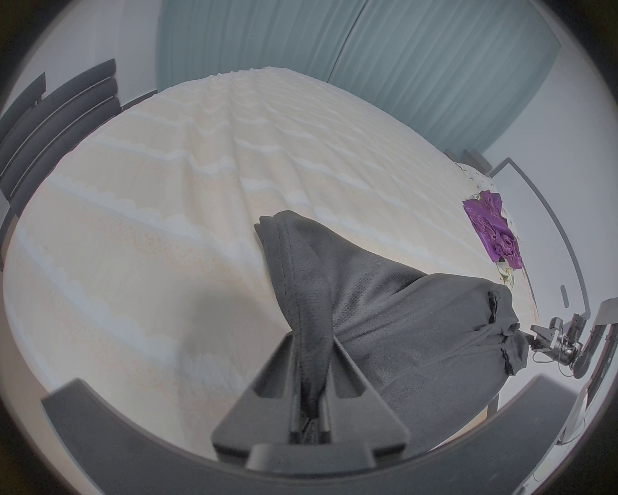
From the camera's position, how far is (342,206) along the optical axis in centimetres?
17.4

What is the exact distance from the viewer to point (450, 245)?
0.236 meters

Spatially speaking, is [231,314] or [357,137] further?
[357,137]

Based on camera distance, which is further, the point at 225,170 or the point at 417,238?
the point at 417,238

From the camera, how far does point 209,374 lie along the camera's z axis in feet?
0.225

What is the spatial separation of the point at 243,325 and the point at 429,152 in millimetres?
1021

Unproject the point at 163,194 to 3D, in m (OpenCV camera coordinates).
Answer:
(-0.117, -0.043, 0.106)

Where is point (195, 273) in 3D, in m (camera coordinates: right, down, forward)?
(-0.070, 0.016, 0.092)

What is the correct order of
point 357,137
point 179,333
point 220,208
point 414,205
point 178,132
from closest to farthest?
point 179,333
point 220,208
point 178,132
point 414,205
point 357,137

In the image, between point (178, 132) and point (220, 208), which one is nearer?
point (220, 208)

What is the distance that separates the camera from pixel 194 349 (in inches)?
2.84

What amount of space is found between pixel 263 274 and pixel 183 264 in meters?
0.053

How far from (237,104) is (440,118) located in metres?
1.765

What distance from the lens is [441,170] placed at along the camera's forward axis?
0.537 metres

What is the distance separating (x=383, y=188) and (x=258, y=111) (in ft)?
0.802

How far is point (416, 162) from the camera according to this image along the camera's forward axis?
0.399 meters

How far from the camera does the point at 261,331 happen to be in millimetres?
89

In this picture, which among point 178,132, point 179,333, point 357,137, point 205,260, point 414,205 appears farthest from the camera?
point 357,137

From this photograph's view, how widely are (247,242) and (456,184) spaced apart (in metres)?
0.860

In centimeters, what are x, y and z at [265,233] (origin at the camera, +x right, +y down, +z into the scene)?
(-3.2, -1.0, 12.4)

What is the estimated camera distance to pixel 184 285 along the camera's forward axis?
0.284ft

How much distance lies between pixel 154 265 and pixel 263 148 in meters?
0.165

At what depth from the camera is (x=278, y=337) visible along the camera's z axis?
0.091 meters
